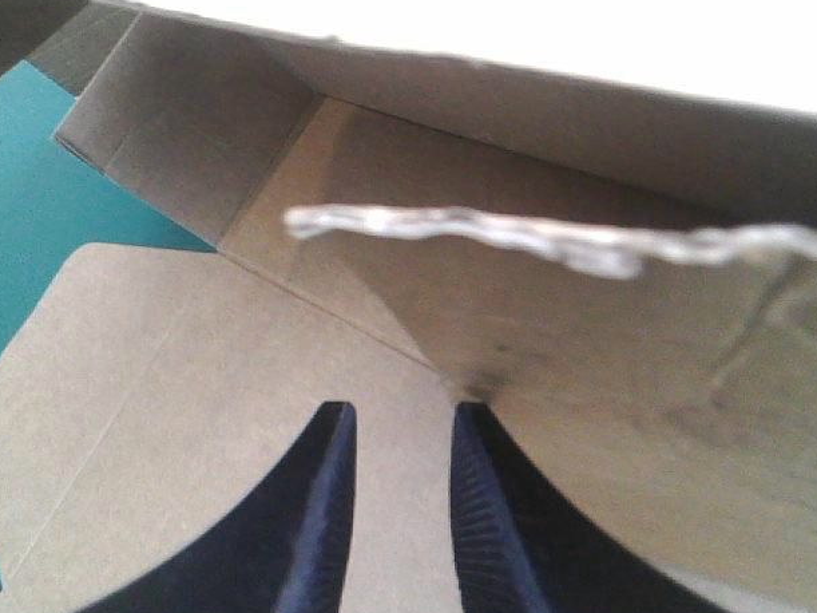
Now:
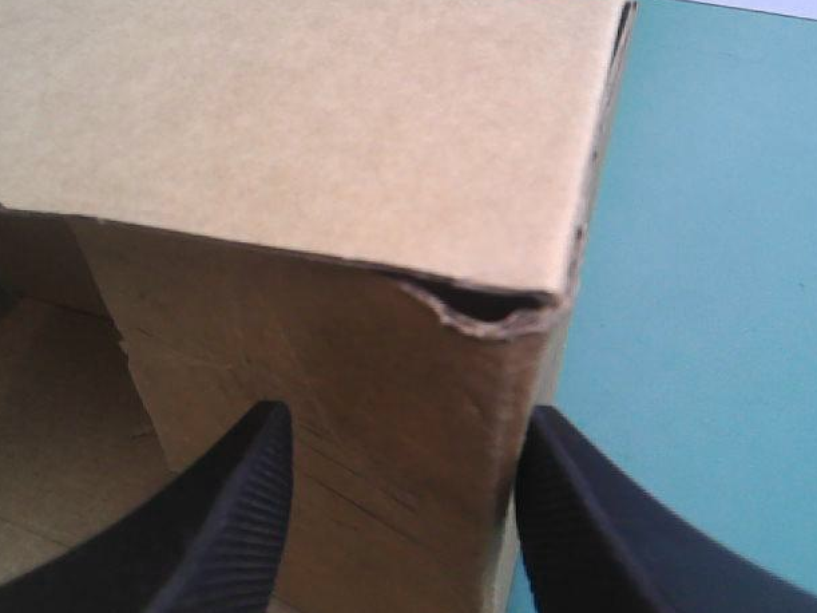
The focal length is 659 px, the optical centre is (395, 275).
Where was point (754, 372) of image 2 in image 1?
out of view
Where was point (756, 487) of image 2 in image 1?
out of view
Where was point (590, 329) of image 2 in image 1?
out of view
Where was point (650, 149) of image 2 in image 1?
out of view
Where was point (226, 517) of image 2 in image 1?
on the gripper
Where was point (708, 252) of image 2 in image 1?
out of view
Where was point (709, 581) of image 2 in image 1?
on the gripper
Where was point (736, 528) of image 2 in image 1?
out of view
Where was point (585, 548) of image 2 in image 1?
on the gripper
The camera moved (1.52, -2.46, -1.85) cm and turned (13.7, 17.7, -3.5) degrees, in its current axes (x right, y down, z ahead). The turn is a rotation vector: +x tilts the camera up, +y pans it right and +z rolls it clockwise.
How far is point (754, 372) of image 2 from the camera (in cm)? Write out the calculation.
Same point in image 1: out of view, so can't triangulate
Estimated depth ≈ 28.5 cm
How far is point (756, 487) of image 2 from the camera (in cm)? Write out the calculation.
Same point in image 1: out of view, so can't triangulate
Estimated depth ≈ 25.7 cm
